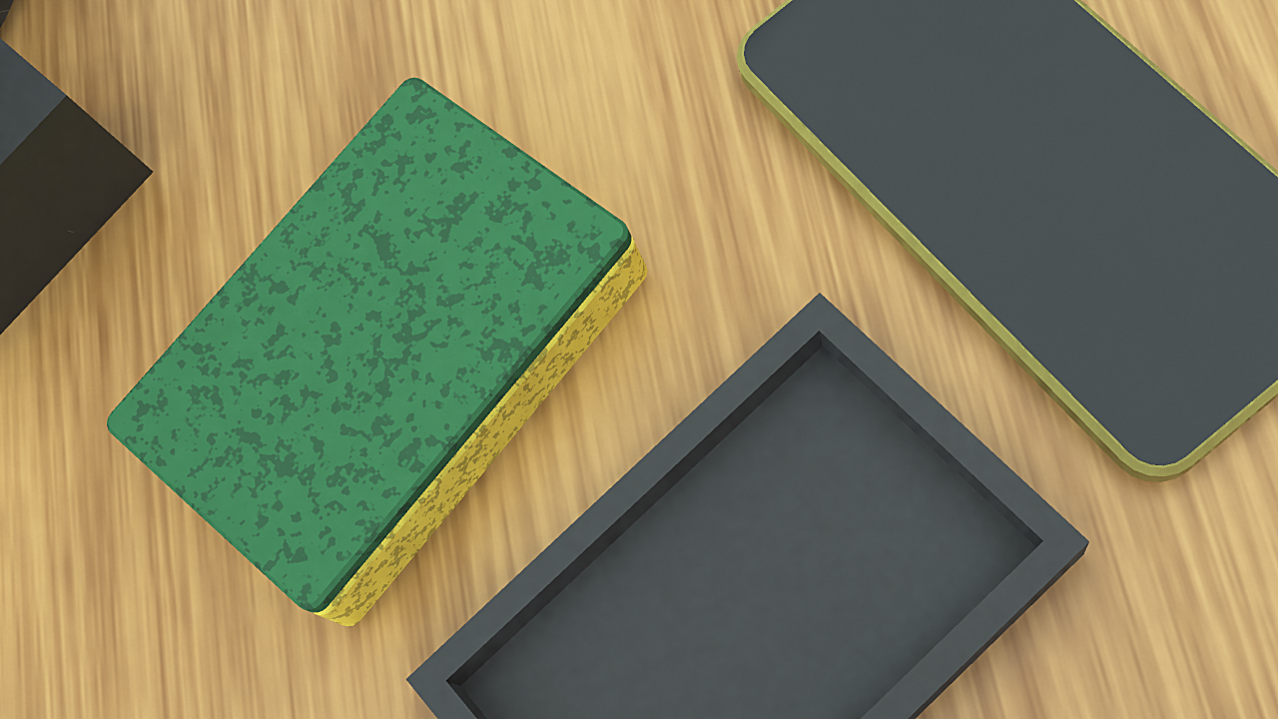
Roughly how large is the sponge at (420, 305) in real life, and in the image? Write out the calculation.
Real size ≈ 11.2 cm
Opposite edges: (220, 533), (545, 165)
Apparent size = √((545 - 220)² + (533 - 165)²) = 491 px
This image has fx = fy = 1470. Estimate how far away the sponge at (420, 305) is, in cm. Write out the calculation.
Distance = focal length × real size / apparent size = 1470 × 11.2 / 491 = 33.5 cm
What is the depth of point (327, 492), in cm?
33.0
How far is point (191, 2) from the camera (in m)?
0.416
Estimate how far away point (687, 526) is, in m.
0.336
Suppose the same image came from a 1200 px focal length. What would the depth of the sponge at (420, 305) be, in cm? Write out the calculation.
Distance = focal length × real size / apparent size = 1200 × 11.2 / 491 = 27.4 cm
